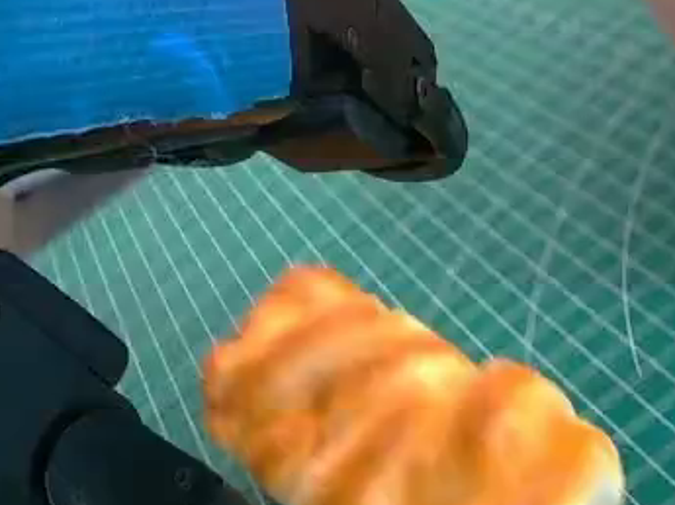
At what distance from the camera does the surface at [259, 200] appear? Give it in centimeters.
~31.8 cm

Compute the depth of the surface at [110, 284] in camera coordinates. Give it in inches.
~12.7 in

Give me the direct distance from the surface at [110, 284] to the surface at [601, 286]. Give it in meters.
~0.198 m

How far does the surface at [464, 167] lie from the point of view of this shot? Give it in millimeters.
~280 mm

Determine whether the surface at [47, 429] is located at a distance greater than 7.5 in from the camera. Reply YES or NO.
NO

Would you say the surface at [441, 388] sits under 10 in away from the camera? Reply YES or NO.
YES

